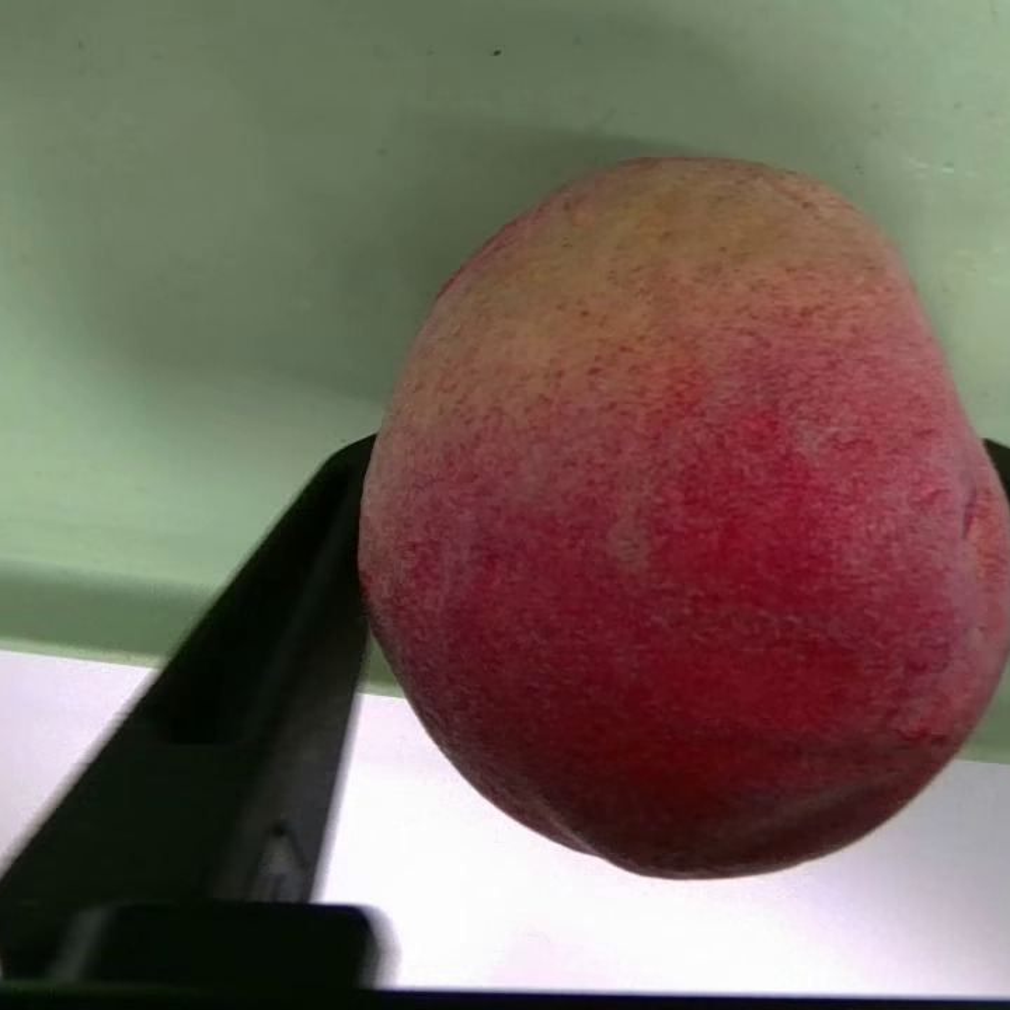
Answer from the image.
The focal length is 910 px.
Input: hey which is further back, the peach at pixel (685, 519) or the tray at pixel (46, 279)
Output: tray
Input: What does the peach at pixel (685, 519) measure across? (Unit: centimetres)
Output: 5.8
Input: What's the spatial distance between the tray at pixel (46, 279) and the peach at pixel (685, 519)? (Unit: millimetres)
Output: 103
